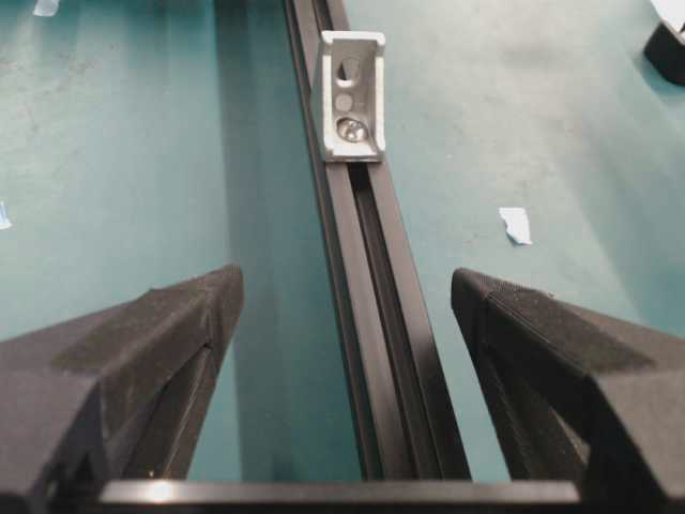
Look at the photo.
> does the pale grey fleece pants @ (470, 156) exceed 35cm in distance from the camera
No pale grey fleece pants in view, so I can't say.
> Distance of the spot at pixel (594, 305) from the lens? Give it in cm. Tell me briefly.
Depth: 23.0cm.
> Looking at this photo, what's the depth of the spot at pixel (431, 317)? Give it in cm. Tell me briefly.
About 21.6cm.
> Point to the fitting.
(351, 95)
